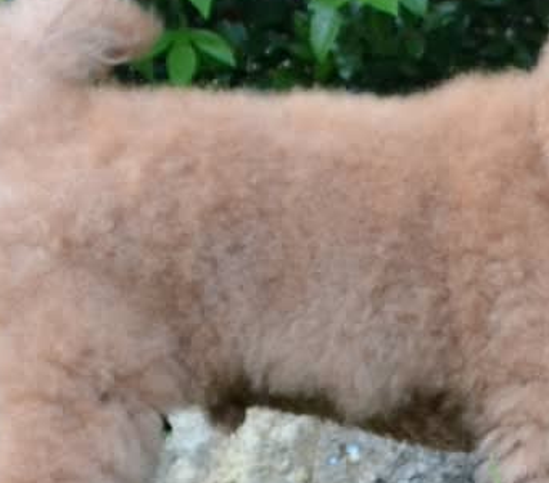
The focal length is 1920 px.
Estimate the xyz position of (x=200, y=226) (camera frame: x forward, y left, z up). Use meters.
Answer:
(3.80, 0.15, 0.03)

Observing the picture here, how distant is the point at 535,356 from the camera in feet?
12.3

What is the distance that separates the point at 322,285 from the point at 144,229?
37 cm

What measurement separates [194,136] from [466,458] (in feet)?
4.56

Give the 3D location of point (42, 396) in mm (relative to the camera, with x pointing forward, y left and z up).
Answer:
(3810, 457, -307)

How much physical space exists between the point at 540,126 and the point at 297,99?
52 centimetres

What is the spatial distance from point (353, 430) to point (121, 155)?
1307mm

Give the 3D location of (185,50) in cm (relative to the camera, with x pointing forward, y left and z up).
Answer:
(486, 22, 48)

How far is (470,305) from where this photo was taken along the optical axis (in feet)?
12.4

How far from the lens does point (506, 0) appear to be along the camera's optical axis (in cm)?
540

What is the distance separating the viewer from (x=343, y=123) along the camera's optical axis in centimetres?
389

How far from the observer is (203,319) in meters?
3.83

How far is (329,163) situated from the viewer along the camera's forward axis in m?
3.83

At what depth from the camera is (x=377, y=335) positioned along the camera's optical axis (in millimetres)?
3801

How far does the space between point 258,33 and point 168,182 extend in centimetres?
176

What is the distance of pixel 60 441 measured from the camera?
380 cm

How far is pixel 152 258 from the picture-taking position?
3.81 meters

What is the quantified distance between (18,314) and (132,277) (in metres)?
0.24
